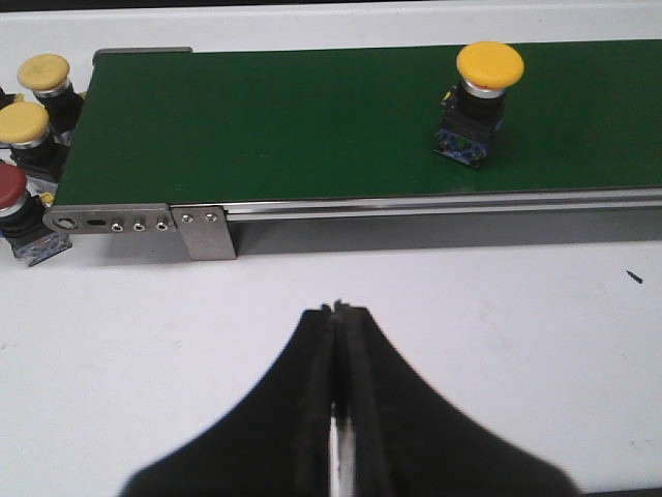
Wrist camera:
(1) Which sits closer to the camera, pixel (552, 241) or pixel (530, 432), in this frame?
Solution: pixel (530, 432)
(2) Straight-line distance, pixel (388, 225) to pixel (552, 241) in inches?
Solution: 5.0
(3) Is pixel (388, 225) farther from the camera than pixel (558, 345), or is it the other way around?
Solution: pixel (388, 225)
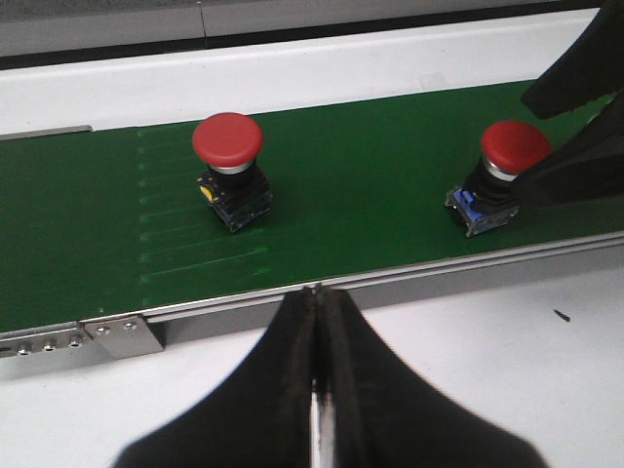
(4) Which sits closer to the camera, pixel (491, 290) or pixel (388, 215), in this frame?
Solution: pixel (388, 215)
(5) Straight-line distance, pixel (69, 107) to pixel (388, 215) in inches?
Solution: 12.9
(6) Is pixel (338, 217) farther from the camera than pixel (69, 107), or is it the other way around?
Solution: pixel (69, 107)
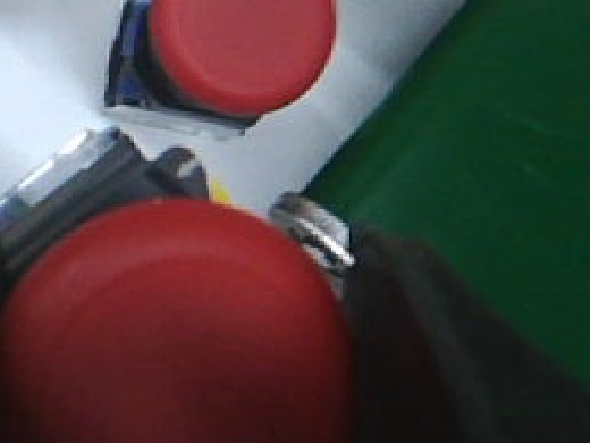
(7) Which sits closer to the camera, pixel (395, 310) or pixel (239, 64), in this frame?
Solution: pixel (395, 310)
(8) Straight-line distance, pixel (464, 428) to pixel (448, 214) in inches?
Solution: 5.7
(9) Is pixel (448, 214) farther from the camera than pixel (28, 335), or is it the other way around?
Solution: pixel (448, 214)
